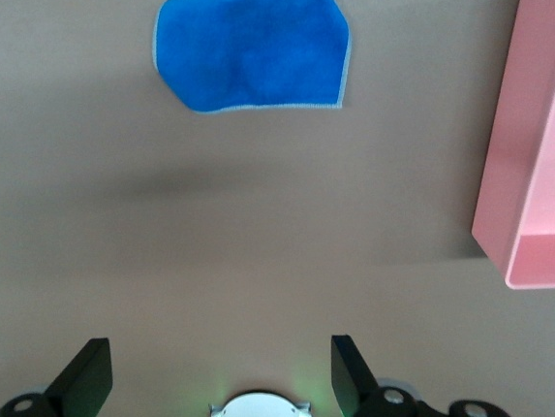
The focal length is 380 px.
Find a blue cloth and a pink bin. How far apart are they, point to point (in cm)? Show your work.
Blue cloth: pixel (261, 41), depth ≈ 41.8 cm
Pink bin: pixel (514, 212), depth ≈ 40.8 cm
Offset in the image plane ≈ 33.8 cm
Depth offset = 41.8 - 40.8 = 1.0 cm
Straight-line distance = sqrt(offset in the image plane^2 + depth offset^2) = sqrt(33.8^2 + 1.0^2) = 33.8 cm
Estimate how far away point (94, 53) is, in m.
0.434
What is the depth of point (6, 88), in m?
0.455
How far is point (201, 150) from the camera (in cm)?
48.0
